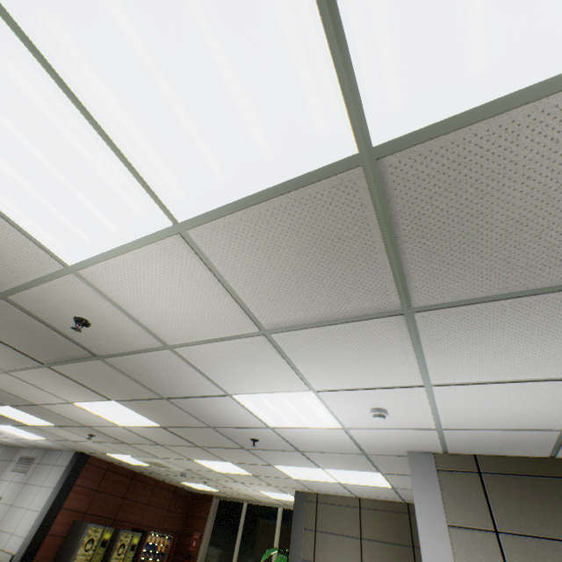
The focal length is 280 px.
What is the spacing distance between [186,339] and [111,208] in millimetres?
1249

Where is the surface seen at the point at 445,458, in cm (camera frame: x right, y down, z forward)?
(196, 212, 335)

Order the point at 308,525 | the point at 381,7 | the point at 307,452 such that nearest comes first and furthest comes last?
the point at 381,7, the point at 307,452, the point at 308,525

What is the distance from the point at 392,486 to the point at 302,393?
3899mm

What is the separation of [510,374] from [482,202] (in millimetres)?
1541

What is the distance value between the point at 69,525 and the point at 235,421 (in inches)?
290

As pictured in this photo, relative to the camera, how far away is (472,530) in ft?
9.41

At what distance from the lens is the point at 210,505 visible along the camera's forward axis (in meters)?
10.2

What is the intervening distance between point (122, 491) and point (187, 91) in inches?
441

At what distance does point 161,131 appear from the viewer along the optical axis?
1.16 metres

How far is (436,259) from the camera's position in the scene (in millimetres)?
1407

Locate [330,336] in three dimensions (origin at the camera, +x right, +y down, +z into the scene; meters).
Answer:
(0.36, 0.40, 2.03)

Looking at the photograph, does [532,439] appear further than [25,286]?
Yes

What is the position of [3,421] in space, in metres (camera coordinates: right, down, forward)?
(-6.24, 3.14, 6.31)

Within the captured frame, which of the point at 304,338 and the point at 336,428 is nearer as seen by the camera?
the point at 304,338

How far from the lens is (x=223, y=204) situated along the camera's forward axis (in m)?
1.37

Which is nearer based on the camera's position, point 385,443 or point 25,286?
point 25,286

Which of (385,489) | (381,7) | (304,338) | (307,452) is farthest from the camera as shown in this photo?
(385,489)

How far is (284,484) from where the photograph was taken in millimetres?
6574

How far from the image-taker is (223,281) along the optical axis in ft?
5.89

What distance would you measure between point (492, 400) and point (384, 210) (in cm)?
211

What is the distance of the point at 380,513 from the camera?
19.5 ft

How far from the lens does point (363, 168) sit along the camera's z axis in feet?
3.79
